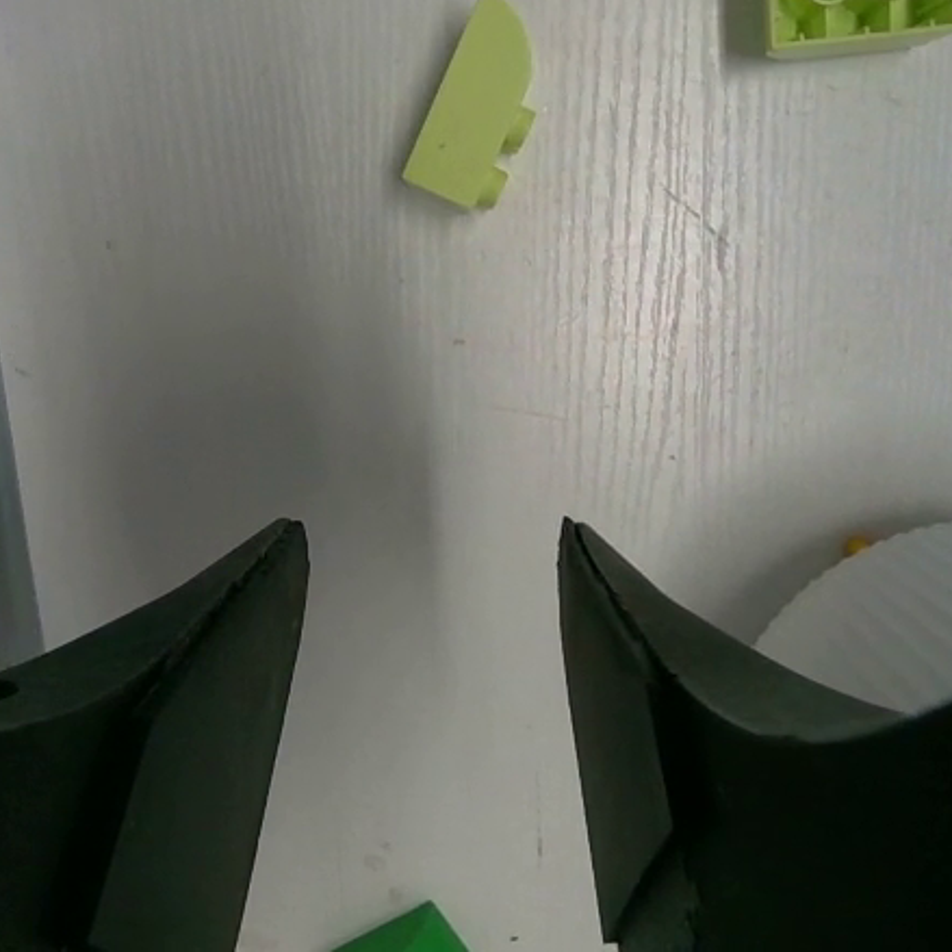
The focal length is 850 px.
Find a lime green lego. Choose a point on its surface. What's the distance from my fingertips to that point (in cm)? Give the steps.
Where the fingertips would meet: pixel (430, 538), depth ≈ 14.9 cm
Lime green lego: pixel (478, 122), depth ≈ 20.1 cm
Forward = object depth − fingertip depth = 20.1 − 14.9 = 5.2 cm
Right of the fingertips ≈ 0.9 cm
Down from the fingertips ≈ -9.3 cm
Straight-line distance = √(forward² + right² + down²) = √(5.2² + 0.9² + (-9.3)²) = 10.7 cm
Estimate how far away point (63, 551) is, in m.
0.259
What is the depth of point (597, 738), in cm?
10.5
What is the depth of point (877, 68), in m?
0.228
